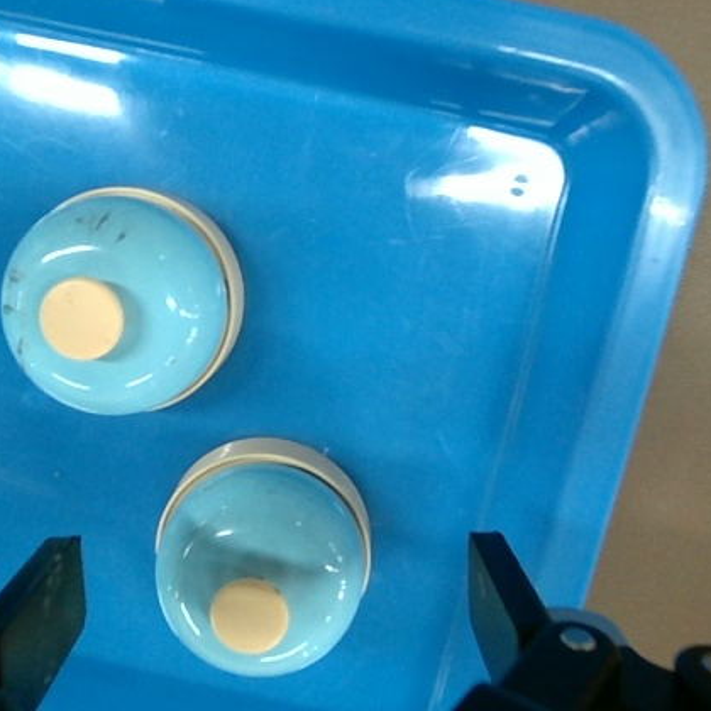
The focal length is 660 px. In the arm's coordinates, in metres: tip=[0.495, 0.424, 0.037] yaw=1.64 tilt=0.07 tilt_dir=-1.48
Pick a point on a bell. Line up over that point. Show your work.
Bell: at (261, 576)
Going straight down, the gripper lands at: (277, 539)
Offset right in the image ≈ -0.005 m
Offset up in the image ≈ -0.009 m
Image right, in the arm's axes = (cos(yaw), sin(yaw)) = (cos(1.64), sin(1.64)) = (-0.069, 0.998)
Image up, in the arm's axes = (-sin(yaw), cos(yaw)) = (-0.998, -0.069)
Move = offset right × image right + offset up × image up = -0.005 × (-0.069, 0.998) + (-0.009) × (-0.998, -0.069) = (0.009, -0.004) m
Target = tip + move = (0.495, 0.424) + (0.009, -0.004) = (0.504, 0.420) m
Length of the move = √(0.009² + (-0.004)²) = 0.010 m
Lined up before moving (within 0.02 m)? 0.010 < 0.02, so yes
